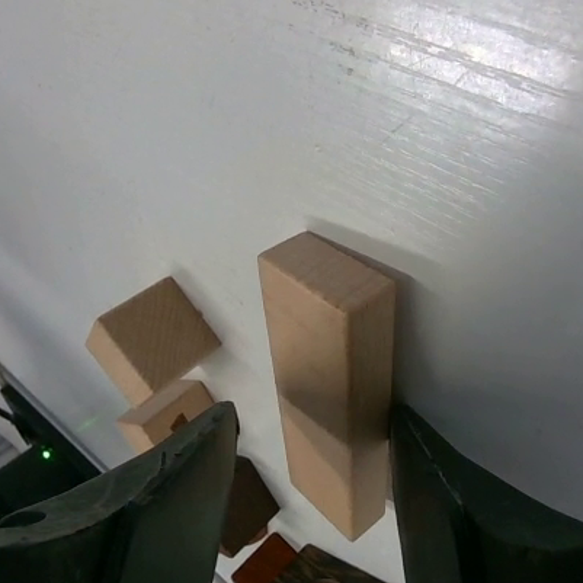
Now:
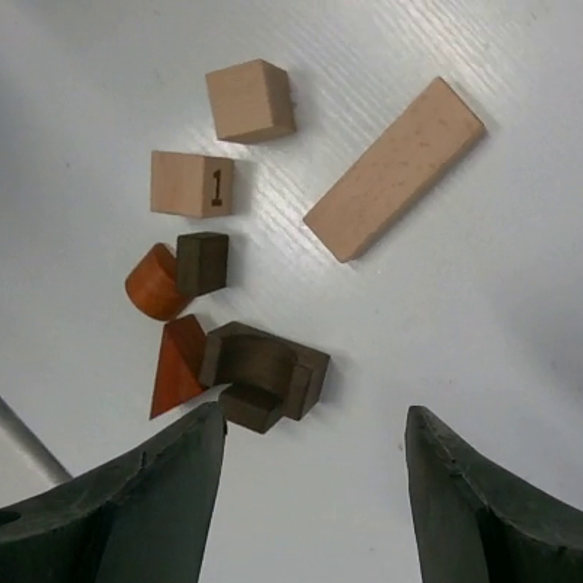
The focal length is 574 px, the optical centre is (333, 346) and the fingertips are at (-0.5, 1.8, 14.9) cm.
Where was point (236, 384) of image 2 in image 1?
out of view
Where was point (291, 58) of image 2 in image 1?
[165, 261]
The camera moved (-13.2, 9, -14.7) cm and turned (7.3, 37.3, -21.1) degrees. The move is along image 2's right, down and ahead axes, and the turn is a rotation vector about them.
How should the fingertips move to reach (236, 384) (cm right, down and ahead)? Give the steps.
Match in image 1: out of view, so can't triangulate
Depth by eye: about 30.8 cm
Right of the camera = (x - centre x) * depth / focal length = (236 - 333) * 30.8 / 574 = -5.2 cm
Down from the camera = (y - centre y) * depth / focal length = (384 - 346) * 30.8 / 574 = 2.0 cm
From the fingertips = (right, down, depth) - fingertips = (-5.2, 2.0, 30.8) - (-0.5, 1.8, 14.9) = (-4.7, 0.2, 15.9) cm
Is that point where the fingertips would close? no
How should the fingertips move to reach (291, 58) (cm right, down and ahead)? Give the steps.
Match in image 1: (165, 261)
Lens distortion: small
With the camera's turn undone = (165, 261) rotated by (-7.3, -37.3, 21.1) degrees = (-351, 132)
Parallax in x = -351 - 291 = -642 px
Pixels from centre = -351 - 333 = -684 px
Depth = (focal length * move right - pixels from centre * move ahead) / parallax = (574 * (-13.2) - (-684) * (-14.7)) / (-642) = (-7576.8 - 10054.8) / (-642) = -17631.6 / (-642) = 27.5 cm
Right of the camera = (x - centre x) * depth / focal length = (291 - 333) * 27.5 / 574 = -2.0 cm
Down from the camera = (y - centre y) * depth / focal length = (58 - 346) * 27.5 / 574 = -13.8 cm
From the fingertips = (right, down, depth) - fingertips = (-2.0, -13.8, 27.5) - (-0.5, 1.8, 14.9) = (-1.5, -15.6, 12.6) cm
Is that point where the fingertips would close? no
